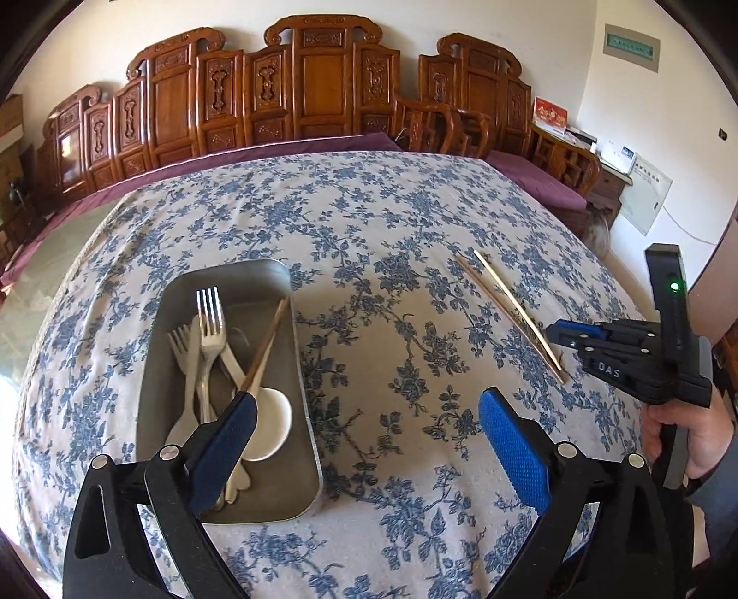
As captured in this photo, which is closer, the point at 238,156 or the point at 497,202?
the point at 497,202

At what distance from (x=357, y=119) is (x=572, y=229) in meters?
1.10

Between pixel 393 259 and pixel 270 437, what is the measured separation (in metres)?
0.25

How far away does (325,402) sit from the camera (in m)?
0.21

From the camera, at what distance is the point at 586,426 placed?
203mm

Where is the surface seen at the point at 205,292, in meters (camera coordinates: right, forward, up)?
(-0.139, 0.215, 0.018)

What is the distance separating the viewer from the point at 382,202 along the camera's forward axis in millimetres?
438

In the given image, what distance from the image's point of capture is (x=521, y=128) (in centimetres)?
118.7

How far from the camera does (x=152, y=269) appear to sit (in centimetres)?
30.4

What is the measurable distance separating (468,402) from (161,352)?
0.856 feet

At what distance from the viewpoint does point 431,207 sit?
0.44 m

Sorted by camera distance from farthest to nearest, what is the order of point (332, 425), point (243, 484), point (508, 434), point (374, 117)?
1. point (374, 117)
2. point (332, 425)
3. point (243, 484)
4. point (508, 434)

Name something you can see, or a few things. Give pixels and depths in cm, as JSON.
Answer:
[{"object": "blue floral cloth", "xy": [415, 221], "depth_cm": 40.0}, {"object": "brown chopstick", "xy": [265, 348], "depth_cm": 22.4}, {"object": "grey metal tray", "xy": [276, 277], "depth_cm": 25.0}, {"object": "white spoon", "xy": [272, 424], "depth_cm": 17.2}]

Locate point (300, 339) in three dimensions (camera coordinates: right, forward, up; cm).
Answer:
(-6.3, 25.4, -2.4)

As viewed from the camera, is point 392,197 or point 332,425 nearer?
point 332,425

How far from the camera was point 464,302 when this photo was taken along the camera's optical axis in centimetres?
30.0

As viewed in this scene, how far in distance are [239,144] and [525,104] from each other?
60.67 inches

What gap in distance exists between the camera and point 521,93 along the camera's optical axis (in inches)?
41.66
